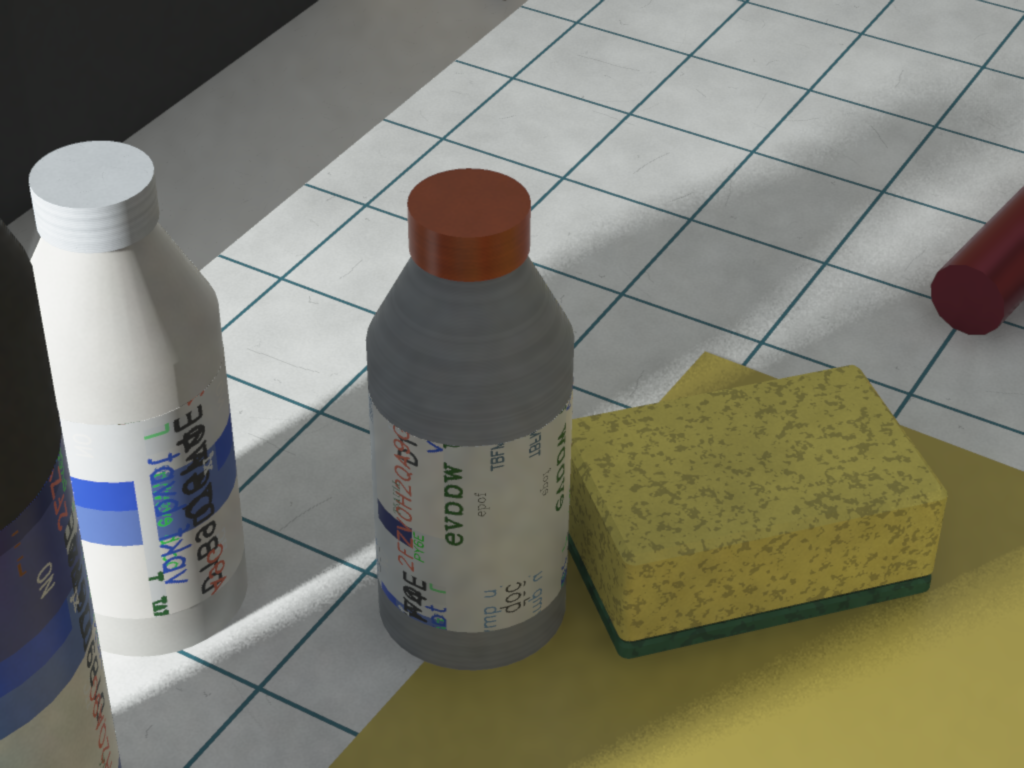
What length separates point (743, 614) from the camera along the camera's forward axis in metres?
0.56

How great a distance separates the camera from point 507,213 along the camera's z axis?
0.48 metres

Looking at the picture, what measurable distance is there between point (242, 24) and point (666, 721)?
83.34 inches

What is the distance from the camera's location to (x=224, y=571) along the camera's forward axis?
0.56 meters

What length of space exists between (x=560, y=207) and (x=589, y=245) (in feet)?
0.08

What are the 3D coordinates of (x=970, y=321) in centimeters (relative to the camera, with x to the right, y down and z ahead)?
(15.2, -2.1, 67.0)

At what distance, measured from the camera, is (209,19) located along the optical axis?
97.77 inches

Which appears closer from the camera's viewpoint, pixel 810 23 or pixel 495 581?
pixel 495 581

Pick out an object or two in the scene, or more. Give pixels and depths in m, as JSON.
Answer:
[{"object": "sponge", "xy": [748, 510], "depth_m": 0.547}]

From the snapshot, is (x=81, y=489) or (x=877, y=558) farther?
(x=877, y=558)

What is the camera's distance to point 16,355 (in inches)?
14.46

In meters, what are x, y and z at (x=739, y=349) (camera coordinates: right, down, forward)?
(0.075, -0.011, 0.667)

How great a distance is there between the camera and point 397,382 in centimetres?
49.9

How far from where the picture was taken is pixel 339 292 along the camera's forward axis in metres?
0.69

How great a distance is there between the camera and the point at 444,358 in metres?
0.49

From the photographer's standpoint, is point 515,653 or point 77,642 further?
point 515,653

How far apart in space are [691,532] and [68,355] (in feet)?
0.56

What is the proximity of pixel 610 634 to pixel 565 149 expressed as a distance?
0.26 m
